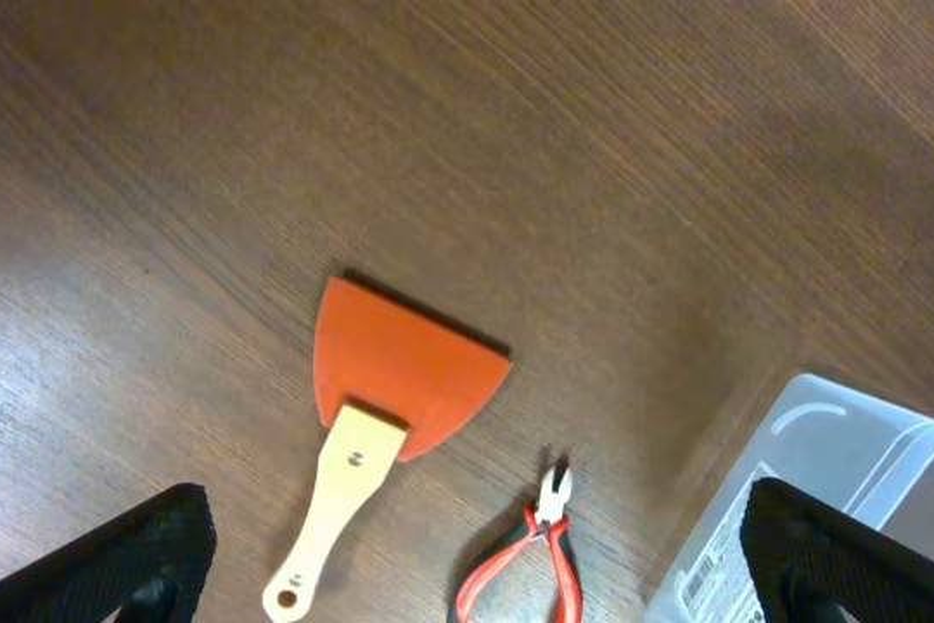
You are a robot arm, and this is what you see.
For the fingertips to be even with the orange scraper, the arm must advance 16 centimetres.
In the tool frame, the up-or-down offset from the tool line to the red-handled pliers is 15 centimetres down.
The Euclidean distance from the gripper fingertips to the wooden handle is 19 centimetres.
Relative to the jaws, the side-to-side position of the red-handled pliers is 3 centimetres right.
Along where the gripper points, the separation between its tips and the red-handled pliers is 14 centimetres.
